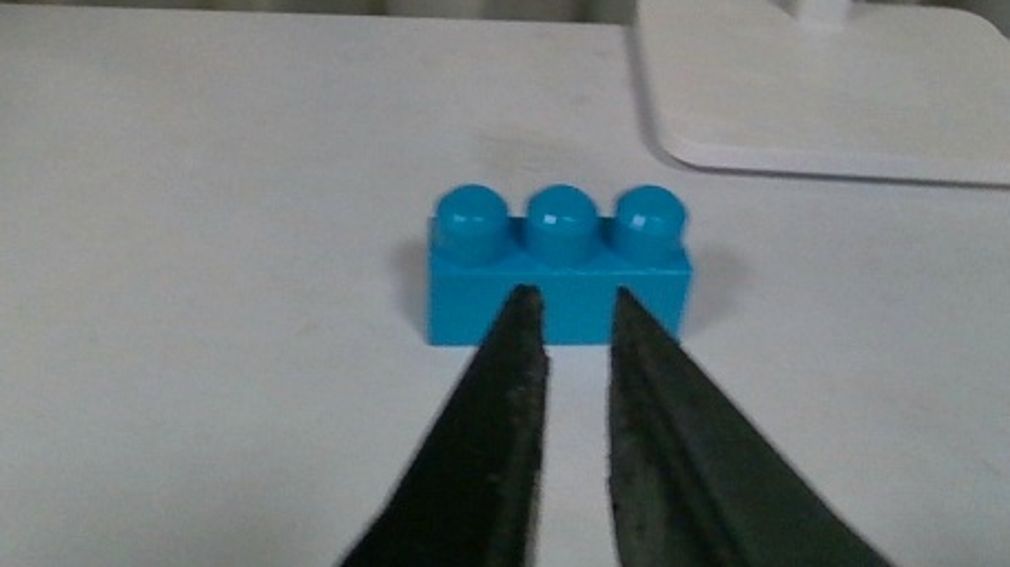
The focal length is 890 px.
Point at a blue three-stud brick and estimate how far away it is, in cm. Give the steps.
Position in the image: (563, 251)
Edge pixels: (430, 264), (689, 264)
Size in the image = 689 - 430 = 259 px
Physical size ≈ 9.2 cm
Distance from the camera = focal length × physical size / size in the image = 890 × 9.2 / 259 = 31.6 cm
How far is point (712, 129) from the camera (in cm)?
42.6
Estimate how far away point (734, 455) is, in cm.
7.1
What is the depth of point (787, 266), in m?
0.375
